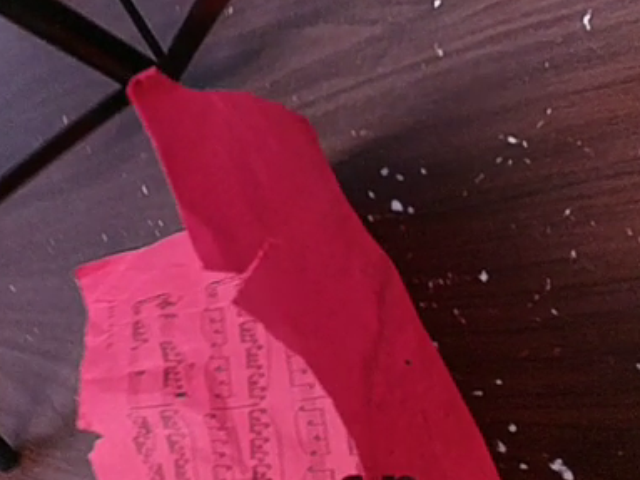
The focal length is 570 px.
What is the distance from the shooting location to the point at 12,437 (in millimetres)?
328

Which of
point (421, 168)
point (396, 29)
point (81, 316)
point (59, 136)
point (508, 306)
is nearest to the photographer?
point (508, 306)

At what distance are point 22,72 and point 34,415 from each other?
310 millimetres

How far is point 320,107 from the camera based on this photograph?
0.245 metres

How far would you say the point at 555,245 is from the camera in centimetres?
17.4

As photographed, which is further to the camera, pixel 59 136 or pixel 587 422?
pixel 59 136

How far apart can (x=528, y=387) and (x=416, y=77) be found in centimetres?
12.7

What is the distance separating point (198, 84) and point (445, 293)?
0.604 feet

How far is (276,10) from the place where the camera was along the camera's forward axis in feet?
0.912

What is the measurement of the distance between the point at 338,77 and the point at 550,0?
0.097 meters

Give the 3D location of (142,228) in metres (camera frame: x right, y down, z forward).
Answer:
(-0.094, -0.005, 0.293)

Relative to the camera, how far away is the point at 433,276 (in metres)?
0.196

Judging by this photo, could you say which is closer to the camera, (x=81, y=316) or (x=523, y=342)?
(x=523, y=342)

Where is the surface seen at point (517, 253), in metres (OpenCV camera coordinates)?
(0.065, 0.005, 0.181)

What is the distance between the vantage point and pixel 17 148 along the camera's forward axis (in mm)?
419

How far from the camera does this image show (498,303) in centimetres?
18.1

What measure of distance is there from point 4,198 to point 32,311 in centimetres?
12.1

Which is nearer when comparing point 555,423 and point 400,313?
point 555,423

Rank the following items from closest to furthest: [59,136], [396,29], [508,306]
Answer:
1. [508,306]
2. [396,29]
3. [59,136]

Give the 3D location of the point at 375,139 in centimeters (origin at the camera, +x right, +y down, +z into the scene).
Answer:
(2.2, -4.0, 22.4)

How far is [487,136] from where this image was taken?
197mm

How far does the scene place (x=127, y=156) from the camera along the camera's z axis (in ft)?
1.046

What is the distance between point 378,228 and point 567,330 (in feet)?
0.264
